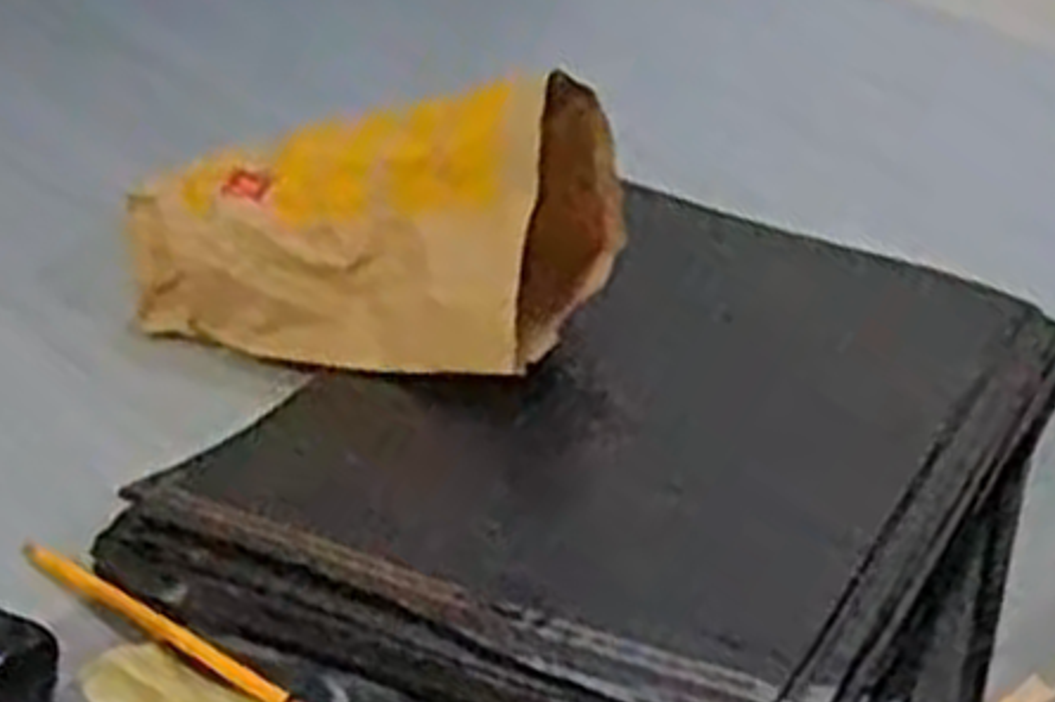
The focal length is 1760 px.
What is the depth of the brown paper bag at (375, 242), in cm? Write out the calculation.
Edge pixels: (136, 318), (623, 198)
Real size ≈ 24.4 cm
Apparent size = √((623 - 136)² + (318 - 198)²) = 502 px
Depth = focal length · real size / apparent size = 1760 · 24.4 / 502 = 85.5 cm
